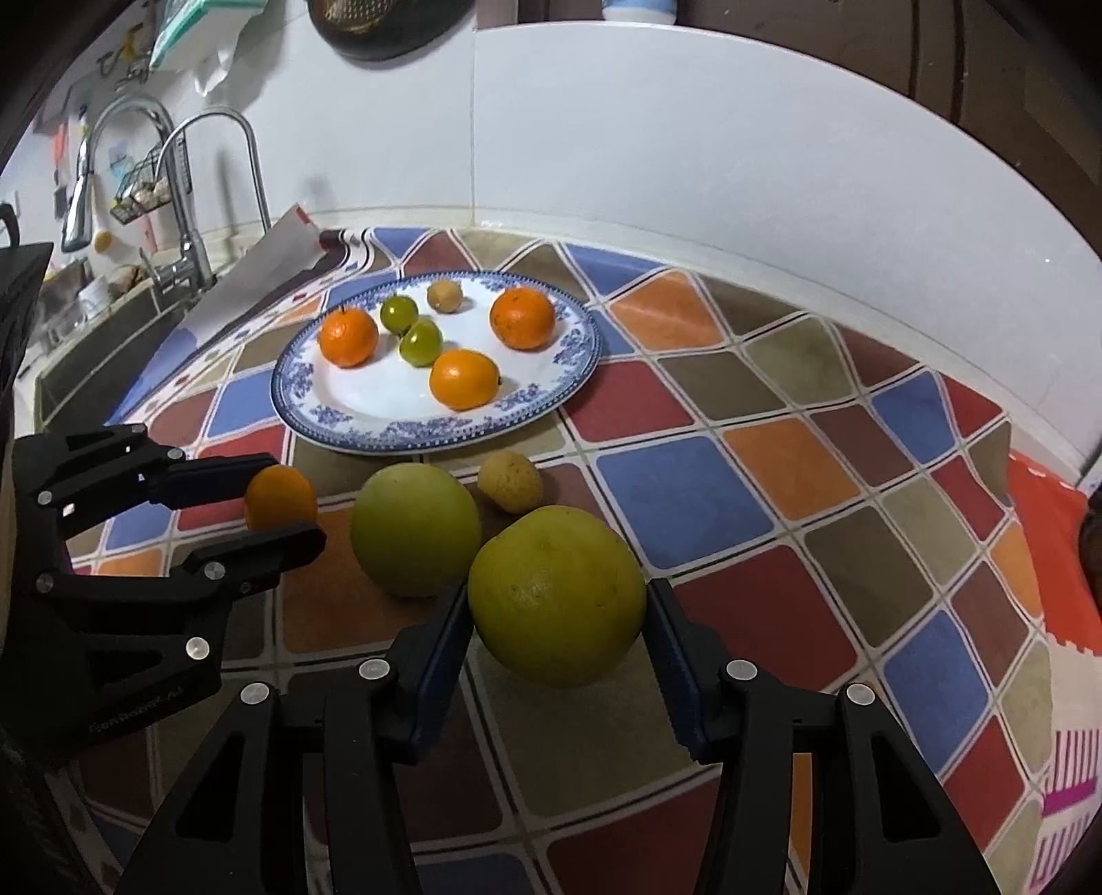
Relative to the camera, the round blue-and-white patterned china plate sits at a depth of 23 centimetres.
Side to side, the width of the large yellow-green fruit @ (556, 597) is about 5 centimetres.
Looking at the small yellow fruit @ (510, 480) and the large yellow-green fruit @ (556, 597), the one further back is the small yellow fruit.
